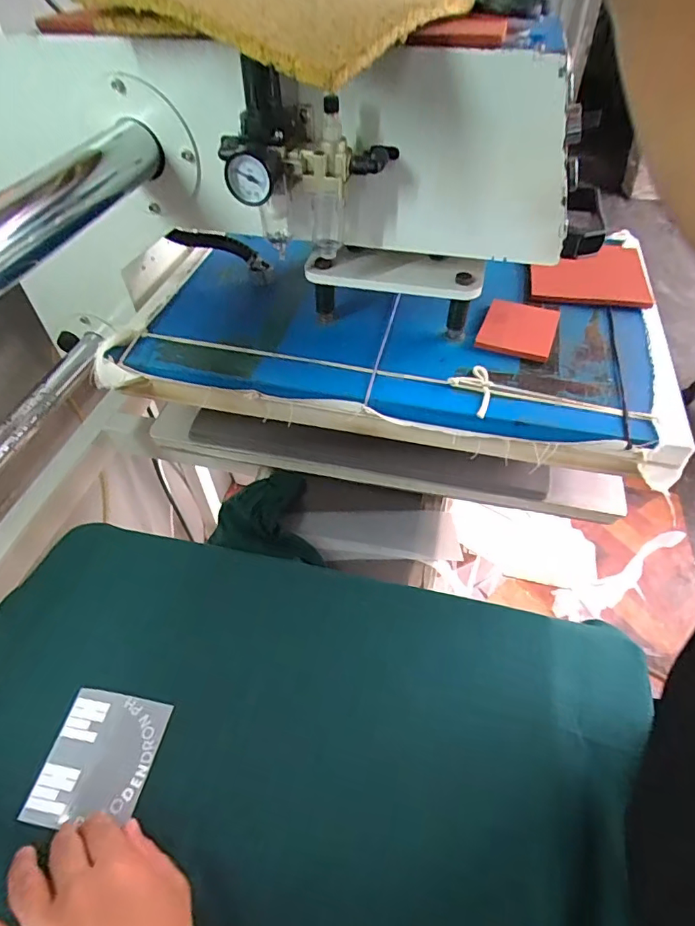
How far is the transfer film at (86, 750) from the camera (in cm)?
40.3
